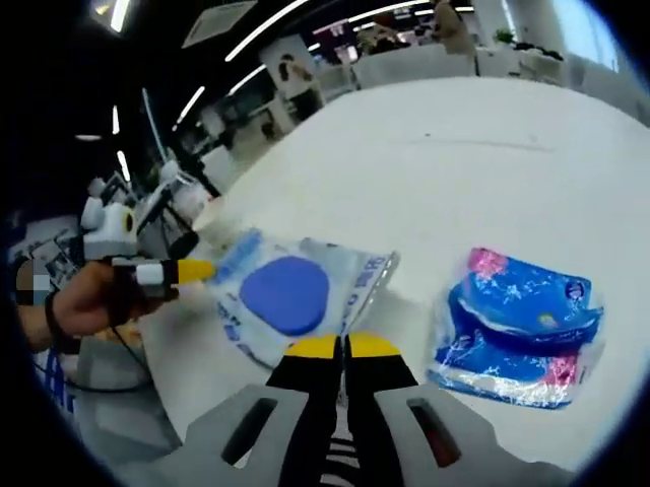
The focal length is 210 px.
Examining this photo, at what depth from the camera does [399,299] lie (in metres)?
0.166

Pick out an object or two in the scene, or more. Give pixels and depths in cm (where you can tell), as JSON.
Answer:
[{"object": "blue tissue packet", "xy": [520, 327]}, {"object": "table", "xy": [457, 142], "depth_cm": 27.5}]

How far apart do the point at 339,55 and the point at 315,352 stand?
373.8 centimetres

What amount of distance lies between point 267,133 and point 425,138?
14.492 feet

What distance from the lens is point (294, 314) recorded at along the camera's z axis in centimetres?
15.5

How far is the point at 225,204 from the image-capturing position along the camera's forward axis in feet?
0.834

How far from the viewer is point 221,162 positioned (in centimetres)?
154.8

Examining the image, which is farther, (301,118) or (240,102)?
(240,102)

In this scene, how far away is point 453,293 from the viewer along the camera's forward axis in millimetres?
118

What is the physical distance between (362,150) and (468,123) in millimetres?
215

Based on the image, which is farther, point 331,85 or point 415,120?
point 331,85

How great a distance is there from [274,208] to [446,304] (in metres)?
0.305

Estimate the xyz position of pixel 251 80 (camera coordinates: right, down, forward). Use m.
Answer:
(-1.693, -3.149, 3.225)

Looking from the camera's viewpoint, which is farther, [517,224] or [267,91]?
[267,91]

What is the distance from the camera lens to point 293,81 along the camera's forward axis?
254.8 centimetres

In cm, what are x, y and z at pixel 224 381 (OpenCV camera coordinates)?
(-11.8, 15.4, 16.8)

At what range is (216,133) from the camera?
3795mm

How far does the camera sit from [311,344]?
3.67 inches
